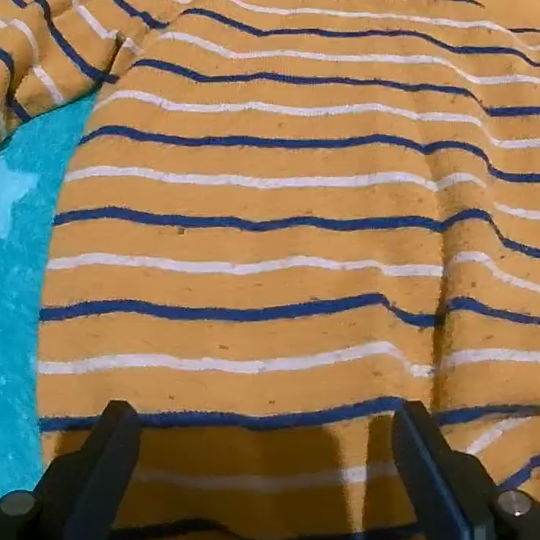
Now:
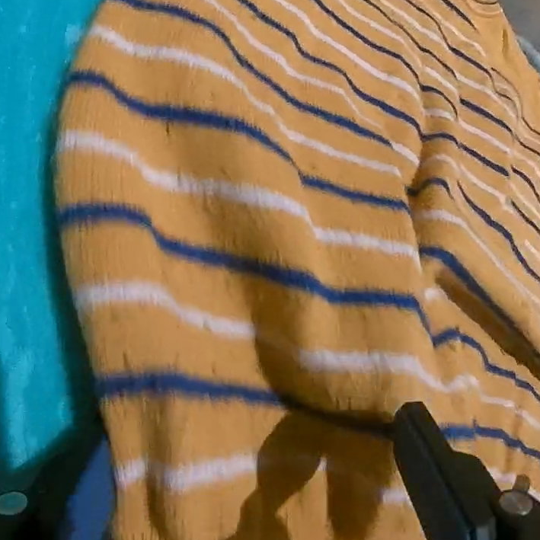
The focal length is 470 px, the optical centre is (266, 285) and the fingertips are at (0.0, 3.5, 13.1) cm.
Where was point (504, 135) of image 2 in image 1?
out of view
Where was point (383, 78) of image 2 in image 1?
[364, 184]
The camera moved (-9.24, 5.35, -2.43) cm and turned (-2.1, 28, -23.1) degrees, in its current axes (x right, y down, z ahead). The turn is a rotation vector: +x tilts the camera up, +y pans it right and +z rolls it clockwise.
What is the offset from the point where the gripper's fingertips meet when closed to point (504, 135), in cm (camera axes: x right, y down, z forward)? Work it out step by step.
In image 1: out of view, so can't triangulate
Depth by eye ≈ 27.8 cm
Right of the camera ≈ 16.1 cm
Down from the camera ≈ -10.2 cm
From the fingertips = (right, down, depth) - fingertips = (16.1, -10.2, 27.8) - (0.0, 3.5, 13.1) = (16.1, -13.7, 14.7) cm
Between the fingers? no
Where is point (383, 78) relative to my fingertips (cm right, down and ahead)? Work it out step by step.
In image 1: (364, 184)
Lens distortion: noticeable, but triangulation still works here
Corrected for the turn = (364, 184) rotated by (2.1, -28, 23.1) degrees = (172, 166)
Parallax in x = 172 - 383 = -211 px
Pixels from centre = 172 - 266 = -94 px
Depth = (focal length × move right - pixels from centre × move ahead) / parallax = (470 × (-9.24) - (-94) × (-2.43)) / (-211) = (-4342.8 - 228.42) / (-211) = -4571.22 / (-211) = 21.7 cm
Right of the camera ≈ 5.9 cm
Down from the camera ≈ -10.5 cm
From the fingertips = (right, down, depth) - fingertips = (5.9, -10.5, 21.7) - (0.0, 3.5, 13.1) = (5.9, -14.0, 8.6) cm
Between the fingers? no
